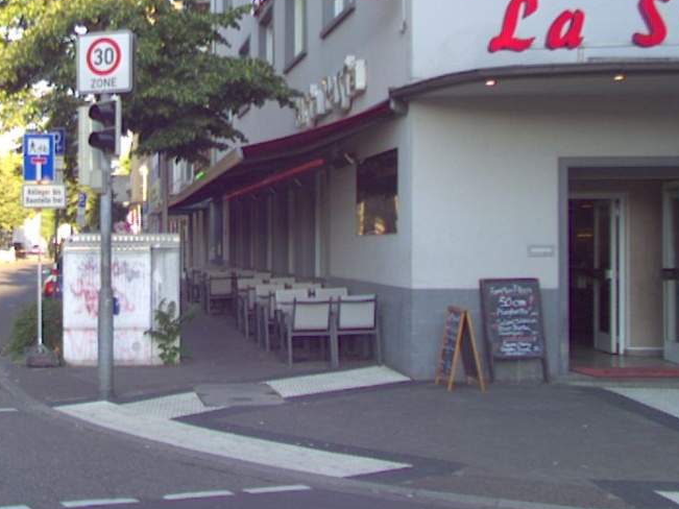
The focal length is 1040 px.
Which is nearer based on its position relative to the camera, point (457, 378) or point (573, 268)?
point (457, 378)

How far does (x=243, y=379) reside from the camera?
40.8 feet

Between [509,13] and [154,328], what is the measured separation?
18.0 feet

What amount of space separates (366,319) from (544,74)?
374 cm

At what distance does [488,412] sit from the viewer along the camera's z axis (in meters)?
10.6

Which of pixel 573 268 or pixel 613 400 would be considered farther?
pixel 573 268

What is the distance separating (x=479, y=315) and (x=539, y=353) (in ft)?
2.40

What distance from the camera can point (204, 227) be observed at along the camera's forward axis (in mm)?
35076

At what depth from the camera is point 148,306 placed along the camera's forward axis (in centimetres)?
1300

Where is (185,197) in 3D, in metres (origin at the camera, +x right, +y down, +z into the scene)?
(-2.91, -1.05, 19.74)

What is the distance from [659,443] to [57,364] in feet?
22.7

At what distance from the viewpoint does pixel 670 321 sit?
15158 millimetres

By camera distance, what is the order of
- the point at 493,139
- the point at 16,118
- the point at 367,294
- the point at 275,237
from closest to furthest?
the point at 493,139
the point at 367,294
the point at 275,237
the point at 16,118

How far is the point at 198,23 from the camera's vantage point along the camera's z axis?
14328mm

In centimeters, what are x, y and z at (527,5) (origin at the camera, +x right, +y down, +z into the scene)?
(181, -244, 1128)

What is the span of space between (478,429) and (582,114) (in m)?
4.41

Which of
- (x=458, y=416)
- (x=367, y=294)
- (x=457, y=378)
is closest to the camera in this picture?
(x=458, y=416)

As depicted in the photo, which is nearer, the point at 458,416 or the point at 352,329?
the point at 458,416

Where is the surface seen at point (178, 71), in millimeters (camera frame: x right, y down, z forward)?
(-2361, -2639, 15333)

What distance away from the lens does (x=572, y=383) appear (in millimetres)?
12465

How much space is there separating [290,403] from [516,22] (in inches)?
197

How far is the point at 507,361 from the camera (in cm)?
1222

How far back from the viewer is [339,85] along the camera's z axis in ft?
50.1
